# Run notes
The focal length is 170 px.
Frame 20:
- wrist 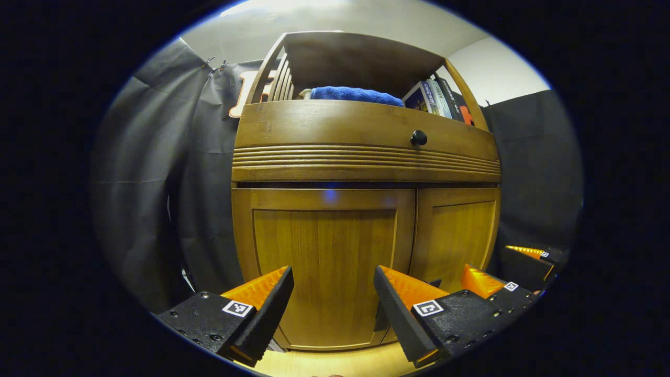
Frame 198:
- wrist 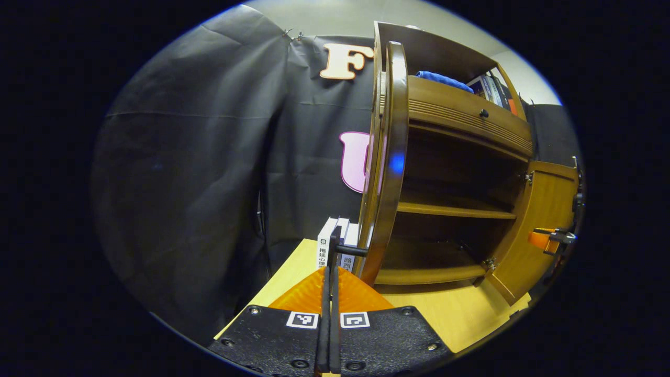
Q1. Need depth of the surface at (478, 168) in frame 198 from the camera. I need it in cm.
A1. 56.3 centimetres.

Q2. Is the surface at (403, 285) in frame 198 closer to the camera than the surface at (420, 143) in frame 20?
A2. No.

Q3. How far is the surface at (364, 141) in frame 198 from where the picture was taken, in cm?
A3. 72.8 centimetres.

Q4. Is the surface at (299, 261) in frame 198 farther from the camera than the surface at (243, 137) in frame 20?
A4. Yes.

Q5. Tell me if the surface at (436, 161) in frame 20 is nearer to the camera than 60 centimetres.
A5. Yes.

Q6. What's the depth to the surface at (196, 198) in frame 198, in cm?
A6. 32.9 centimetres.

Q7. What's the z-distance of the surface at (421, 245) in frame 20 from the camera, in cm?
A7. 24.5 centimetres.

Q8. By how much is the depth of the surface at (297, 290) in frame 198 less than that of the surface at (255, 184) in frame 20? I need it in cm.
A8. 12.5 centimetres.

